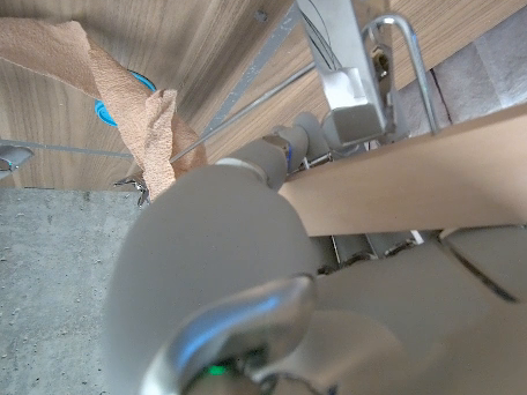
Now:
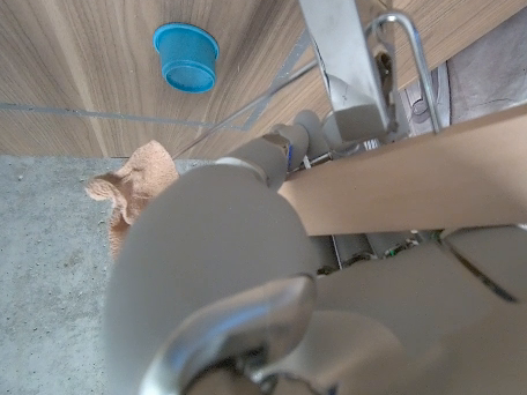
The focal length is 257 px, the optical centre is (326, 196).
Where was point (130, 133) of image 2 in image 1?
[52, 163]
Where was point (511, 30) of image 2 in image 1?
[407, 95]
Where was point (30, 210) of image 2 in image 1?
out of view
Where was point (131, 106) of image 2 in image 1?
[57, 137]
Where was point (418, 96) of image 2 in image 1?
hidden
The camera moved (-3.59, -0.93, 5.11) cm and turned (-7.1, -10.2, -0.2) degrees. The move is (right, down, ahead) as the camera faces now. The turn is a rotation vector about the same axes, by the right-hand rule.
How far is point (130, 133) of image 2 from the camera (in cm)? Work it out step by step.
In image 1: (52, 163)
Lens distortion: small
Corrected for the turn = (52, 163) rotated by (7.1, 10.2, 0.2) degrees = (131, 137)
Parallax in y = 137 − 133 = 4 px, too small to triangulate
Depth ≈ 52.0 cm
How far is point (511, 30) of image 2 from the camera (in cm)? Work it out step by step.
In image 1: (407, 95)
Lens distortion: small, but non-square pixels can throw off triangulation
Depth ≈ 38.9 cm
